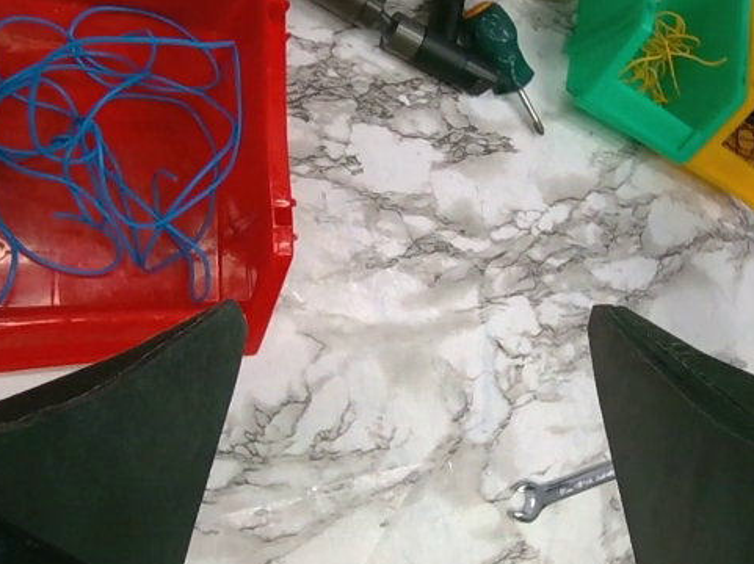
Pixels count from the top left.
tool tip to the red bin located at (276, 96) along axis: 12.9 cm
L/R of the red bin located at (276, 96) w.r.t. gripper: left
